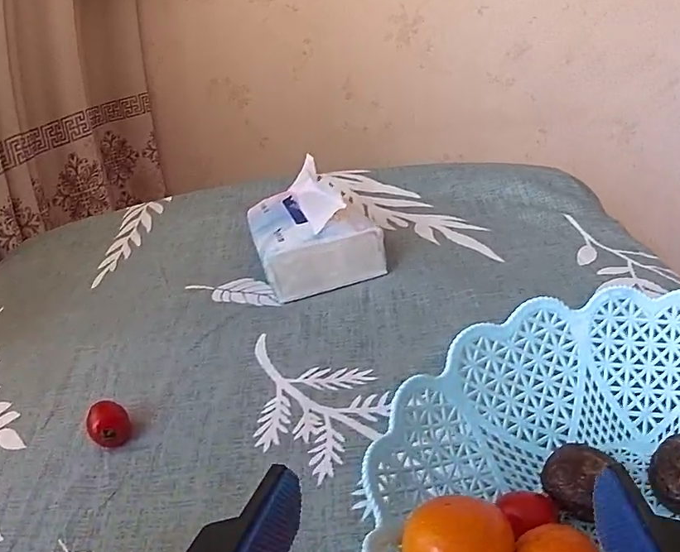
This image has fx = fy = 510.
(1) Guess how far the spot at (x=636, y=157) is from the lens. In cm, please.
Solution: around 112.1 cm
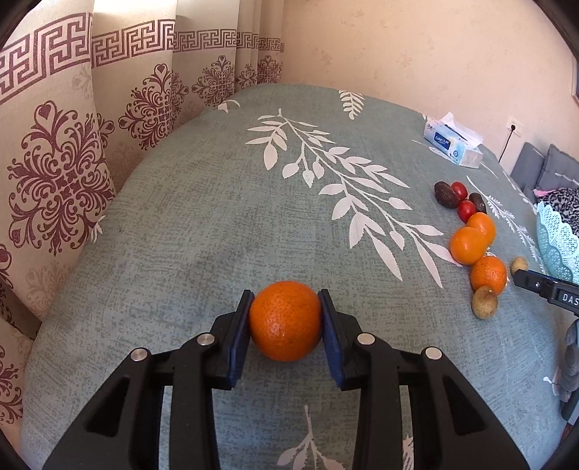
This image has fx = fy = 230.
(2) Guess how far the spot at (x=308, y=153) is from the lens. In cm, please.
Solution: around 27.6 cm
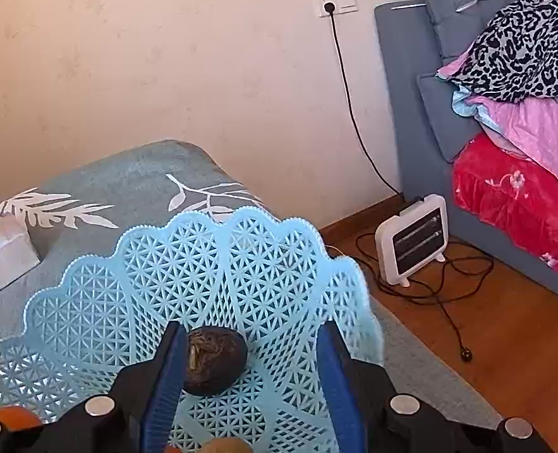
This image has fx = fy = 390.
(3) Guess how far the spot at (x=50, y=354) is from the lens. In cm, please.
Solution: around 20.5 cm
